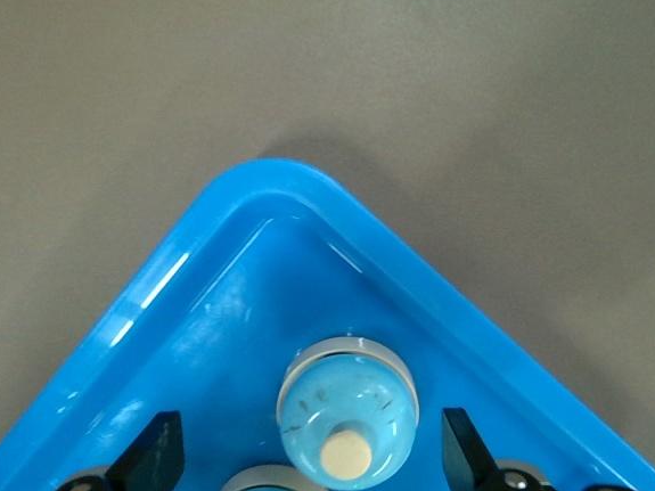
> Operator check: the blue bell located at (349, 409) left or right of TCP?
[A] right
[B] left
A
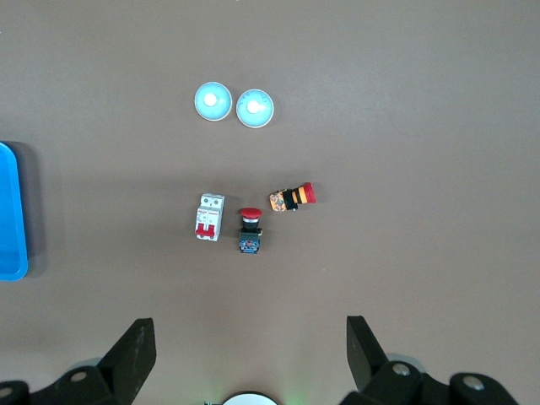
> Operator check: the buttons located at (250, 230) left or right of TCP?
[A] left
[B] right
A
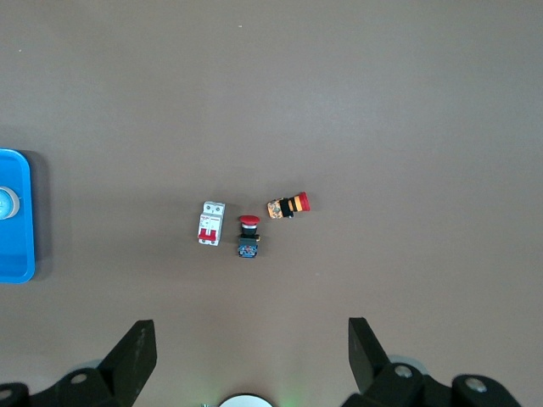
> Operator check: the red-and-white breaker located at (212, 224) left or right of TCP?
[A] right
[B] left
B
